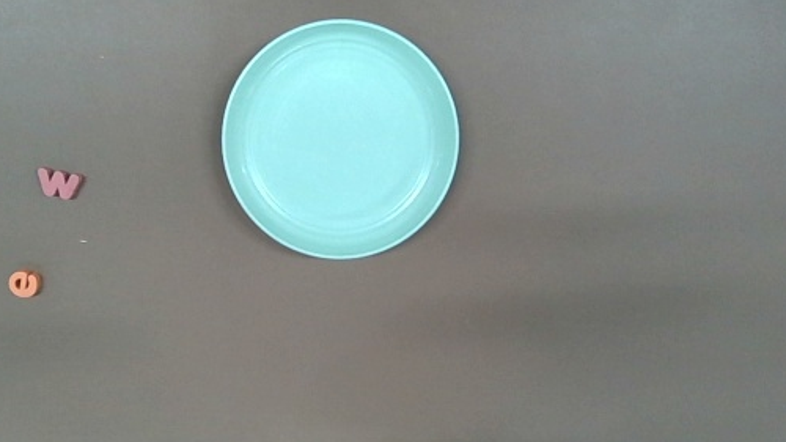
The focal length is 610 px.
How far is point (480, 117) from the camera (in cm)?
52.9
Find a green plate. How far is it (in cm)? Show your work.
Pixel: (340, 139)
Edge pixels: (255, 224), (425, 54)
Span in pixels = √((425 − 255)² + (224 − 54)²) = 240 px
True span ≈ 20.0 cm
Depth = focal length × true span / span in pixels = 610 × 20.0 / 240 = 50.8 cm
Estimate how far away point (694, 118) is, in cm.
53.3
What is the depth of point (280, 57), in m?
0.500
